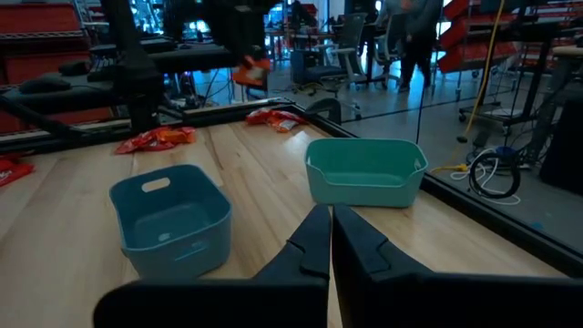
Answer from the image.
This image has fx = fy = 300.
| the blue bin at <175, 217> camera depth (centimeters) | 38 |
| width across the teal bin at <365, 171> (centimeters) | 14 |
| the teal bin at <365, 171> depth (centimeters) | 46 |
